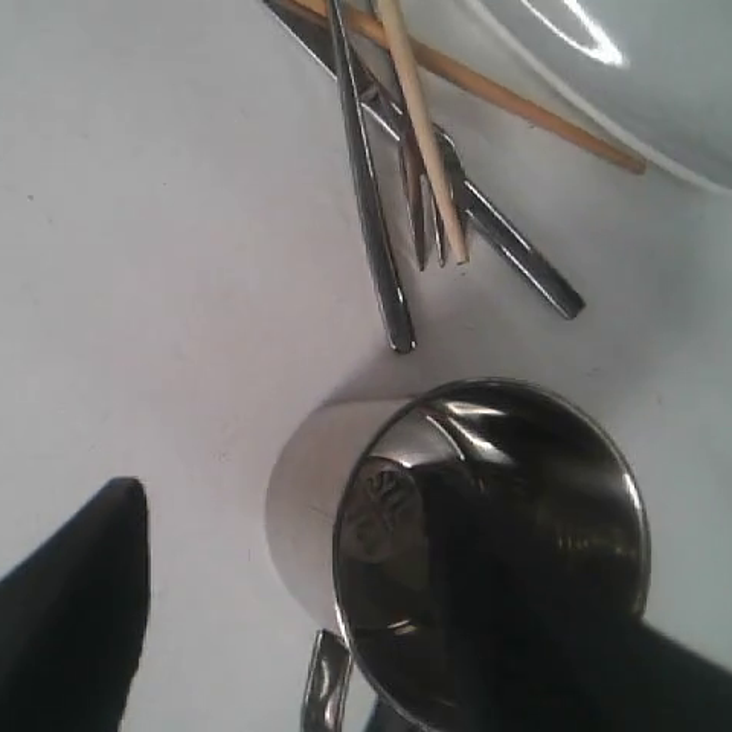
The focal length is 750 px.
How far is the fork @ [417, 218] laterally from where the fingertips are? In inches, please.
Right by 1.8 inches
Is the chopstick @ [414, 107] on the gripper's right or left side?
Right
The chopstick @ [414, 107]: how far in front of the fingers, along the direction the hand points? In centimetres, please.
16.4 centimetres
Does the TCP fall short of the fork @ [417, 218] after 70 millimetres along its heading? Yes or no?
Yes
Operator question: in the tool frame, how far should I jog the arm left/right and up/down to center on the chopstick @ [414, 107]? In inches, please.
Right by 1.7 inches; up by 2.1 inches
